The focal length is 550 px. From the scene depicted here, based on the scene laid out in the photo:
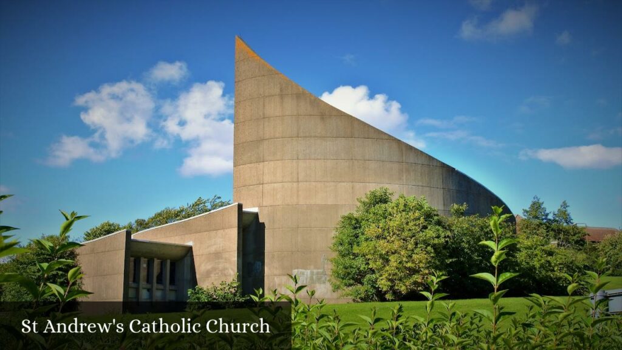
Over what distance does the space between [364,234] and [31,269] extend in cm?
1937

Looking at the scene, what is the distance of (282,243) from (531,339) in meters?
33.2

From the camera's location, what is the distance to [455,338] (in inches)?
164

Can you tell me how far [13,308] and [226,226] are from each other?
102 feet

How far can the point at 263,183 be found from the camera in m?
38.7

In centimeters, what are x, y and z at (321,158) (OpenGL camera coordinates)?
(70, 113, -3822)

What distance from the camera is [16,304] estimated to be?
4.68m

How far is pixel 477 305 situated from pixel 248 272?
18291 millimetres

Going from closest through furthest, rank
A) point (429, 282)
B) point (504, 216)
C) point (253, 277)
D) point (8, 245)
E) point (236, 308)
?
1. point (8, 245)
2. point (504, 216)
3. point (429, 282)
4. point (236, 308)
5. point (253, 277)

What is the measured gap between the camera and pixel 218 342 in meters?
4.90

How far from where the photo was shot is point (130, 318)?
12.9 m

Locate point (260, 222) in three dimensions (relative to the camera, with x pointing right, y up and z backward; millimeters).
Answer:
(-3492, -3323, -38031)

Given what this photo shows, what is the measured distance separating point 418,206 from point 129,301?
1840 centimetres

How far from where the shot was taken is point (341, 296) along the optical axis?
117 ft

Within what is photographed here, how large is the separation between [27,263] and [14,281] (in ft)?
111

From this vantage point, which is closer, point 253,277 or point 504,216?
point 504,216

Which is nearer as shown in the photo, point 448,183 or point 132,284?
point 132,284

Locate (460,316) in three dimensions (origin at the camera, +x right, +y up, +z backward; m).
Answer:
(1.50, -1.42, -5.50)

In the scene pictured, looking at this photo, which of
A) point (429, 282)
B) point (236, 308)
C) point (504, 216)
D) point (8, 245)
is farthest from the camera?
point (236, 308)

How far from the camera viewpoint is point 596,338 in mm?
4645

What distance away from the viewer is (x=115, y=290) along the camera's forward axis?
3122 cm

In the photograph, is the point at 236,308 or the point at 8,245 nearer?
the point at 8,245

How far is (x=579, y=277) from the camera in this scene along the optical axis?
450 centimetres
